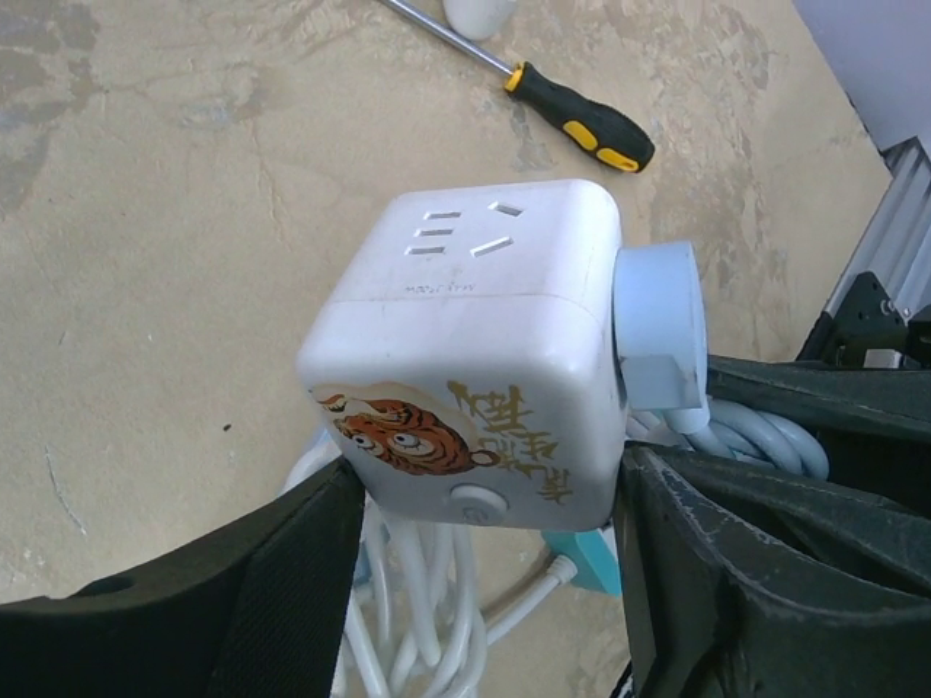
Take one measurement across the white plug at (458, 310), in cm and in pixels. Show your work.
Actual span: about 7.1 cm
Opposite edges: (456, 189), (464, 522)
Apparent span = sqrt((464 - 456)^2 + (522 - 189)^2) = 333 px
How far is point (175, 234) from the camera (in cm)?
26.2
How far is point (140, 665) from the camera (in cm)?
5.6
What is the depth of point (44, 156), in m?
0.241
